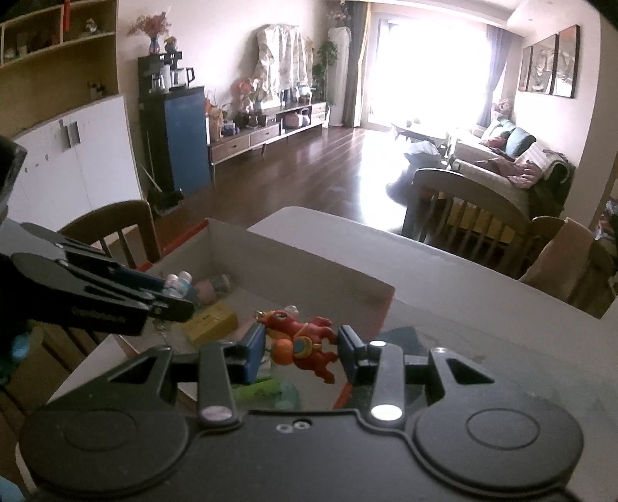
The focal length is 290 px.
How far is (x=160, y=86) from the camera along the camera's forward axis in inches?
68.82

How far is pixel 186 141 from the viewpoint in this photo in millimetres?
2016

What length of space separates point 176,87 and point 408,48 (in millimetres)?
3789

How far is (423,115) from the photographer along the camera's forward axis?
3.825m

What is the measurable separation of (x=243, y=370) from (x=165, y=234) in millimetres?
2035

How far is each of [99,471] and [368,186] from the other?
9.253 ft

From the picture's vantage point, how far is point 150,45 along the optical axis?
1.561 m

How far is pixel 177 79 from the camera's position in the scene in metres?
1.851

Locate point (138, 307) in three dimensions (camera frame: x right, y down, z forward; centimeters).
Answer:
(-9.2, 2.4, 14.2)

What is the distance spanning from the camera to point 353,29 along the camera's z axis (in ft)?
11.262

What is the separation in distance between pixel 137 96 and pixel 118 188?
2.731ft

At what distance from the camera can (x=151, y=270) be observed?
0.333 metres

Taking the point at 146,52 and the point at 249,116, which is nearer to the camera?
the point at 146,52

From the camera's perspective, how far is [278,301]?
423 millimetres

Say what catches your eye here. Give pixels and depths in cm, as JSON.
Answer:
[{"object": "yellow block", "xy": [210, 323], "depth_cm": 35.4}, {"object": "red horse keychain", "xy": [303, 340], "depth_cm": 13.9}, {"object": "grey table", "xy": [482, 308], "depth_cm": 43.2}, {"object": "box", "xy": [309, 266], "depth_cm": 36.0}]

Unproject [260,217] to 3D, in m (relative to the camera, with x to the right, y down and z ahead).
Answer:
(-0.319, -0.352, 2.117)

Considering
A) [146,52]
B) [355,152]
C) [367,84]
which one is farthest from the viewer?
[367,84]

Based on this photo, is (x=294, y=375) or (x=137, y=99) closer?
(x=294, y=375)
